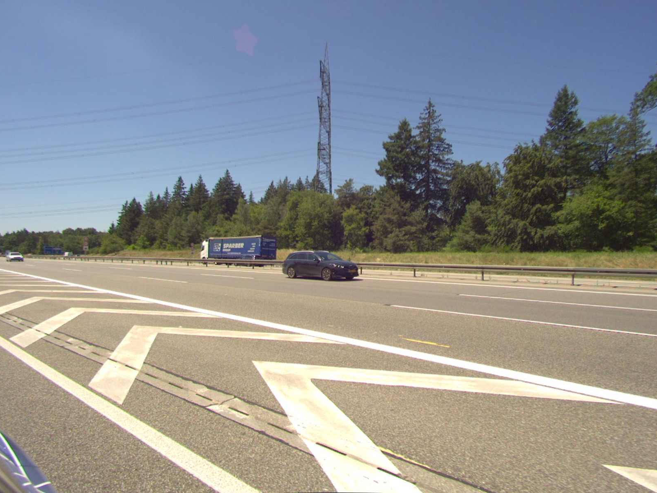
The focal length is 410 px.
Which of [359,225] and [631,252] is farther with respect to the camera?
[359,225]

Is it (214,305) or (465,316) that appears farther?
(214,305)

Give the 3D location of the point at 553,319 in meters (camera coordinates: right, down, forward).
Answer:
(4.83, 1.53, 8.73)

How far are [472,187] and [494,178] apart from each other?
4662 millimetres

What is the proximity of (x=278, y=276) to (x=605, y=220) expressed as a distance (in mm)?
47118

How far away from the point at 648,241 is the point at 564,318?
217ft

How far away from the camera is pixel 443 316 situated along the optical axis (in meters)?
9.52

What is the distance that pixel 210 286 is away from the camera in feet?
66.7

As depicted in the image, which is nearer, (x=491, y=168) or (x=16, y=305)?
(x=16, y=305)

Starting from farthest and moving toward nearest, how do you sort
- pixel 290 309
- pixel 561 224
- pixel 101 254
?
pixel 101 254 > pixel 561 224 > pixel 290 309

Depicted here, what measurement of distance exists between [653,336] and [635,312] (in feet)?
10.9

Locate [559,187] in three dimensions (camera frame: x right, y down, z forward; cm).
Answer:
(3332, -832, 5865)

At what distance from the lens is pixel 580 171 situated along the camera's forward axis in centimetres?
6206

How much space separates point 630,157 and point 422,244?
103ft

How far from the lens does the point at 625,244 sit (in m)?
51.1

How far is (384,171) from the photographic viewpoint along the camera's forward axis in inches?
3058

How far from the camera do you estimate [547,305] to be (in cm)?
1109

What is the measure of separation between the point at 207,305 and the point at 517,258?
45.0m

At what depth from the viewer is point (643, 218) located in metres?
56.3

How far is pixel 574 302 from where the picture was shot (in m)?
11.9

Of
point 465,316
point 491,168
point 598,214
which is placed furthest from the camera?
point 491,168

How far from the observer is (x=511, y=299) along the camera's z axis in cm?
1292

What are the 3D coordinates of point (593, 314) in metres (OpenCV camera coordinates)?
(6.14, 1.53, 9.39)
